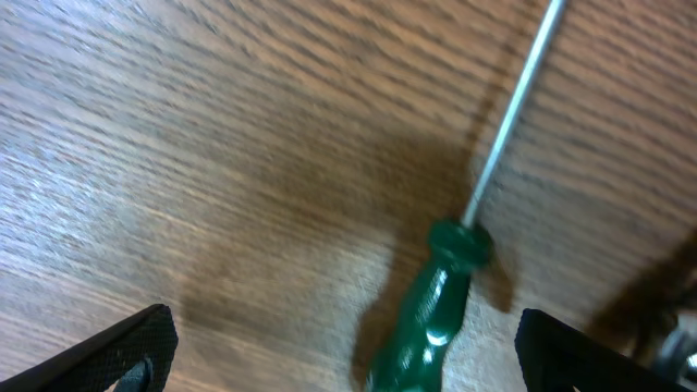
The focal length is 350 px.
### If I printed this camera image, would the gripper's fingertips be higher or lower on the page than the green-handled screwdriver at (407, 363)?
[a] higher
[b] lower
[a] higher

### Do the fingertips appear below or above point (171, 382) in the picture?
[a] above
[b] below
[a] above

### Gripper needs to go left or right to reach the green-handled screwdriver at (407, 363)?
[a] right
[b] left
[a] right

